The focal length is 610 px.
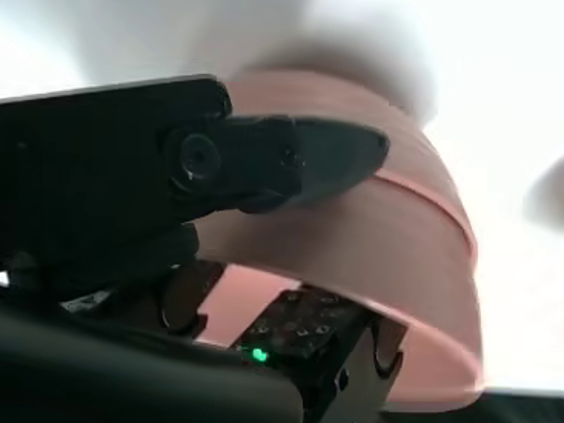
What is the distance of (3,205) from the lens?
7.6 cm

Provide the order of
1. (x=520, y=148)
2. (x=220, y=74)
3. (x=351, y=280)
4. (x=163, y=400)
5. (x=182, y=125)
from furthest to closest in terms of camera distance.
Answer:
(x=520, y=148)
(x=220, y=74)
(x=351, y=280)
(x=182, y=125)
(x=163, y=400)

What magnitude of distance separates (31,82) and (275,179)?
146 mm

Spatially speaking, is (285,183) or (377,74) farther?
(377,74)

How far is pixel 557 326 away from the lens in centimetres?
44.0

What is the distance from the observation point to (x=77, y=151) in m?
0.08

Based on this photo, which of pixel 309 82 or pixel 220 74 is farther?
pixel 220 74

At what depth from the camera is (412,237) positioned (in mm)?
145

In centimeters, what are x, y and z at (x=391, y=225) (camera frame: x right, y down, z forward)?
(2.6, 0.3, 14.2)

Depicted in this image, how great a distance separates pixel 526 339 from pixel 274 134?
42.8 cm

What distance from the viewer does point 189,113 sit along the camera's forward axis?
0.303 feet

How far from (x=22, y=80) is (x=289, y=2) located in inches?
3.92

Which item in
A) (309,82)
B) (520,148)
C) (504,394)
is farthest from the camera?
(504,394)

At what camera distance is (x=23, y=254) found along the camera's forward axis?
77 mm

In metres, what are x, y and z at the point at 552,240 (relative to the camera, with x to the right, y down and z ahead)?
(0.146, 0.016, 0.319)

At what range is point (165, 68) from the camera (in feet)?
0.69

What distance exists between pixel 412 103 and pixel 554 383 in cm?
45.6

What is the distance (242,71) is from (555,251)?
0.713 feet

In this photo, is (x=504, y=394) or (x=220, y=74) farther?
(x=504, y=394)

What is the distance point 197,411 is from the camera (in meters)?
0.07

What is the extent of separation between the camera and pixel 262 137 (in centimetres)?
10.2

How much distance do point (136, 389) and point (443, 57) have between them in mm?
167

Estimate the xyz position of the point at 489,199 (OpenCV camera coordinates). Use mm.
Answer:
(98, -6, 282)
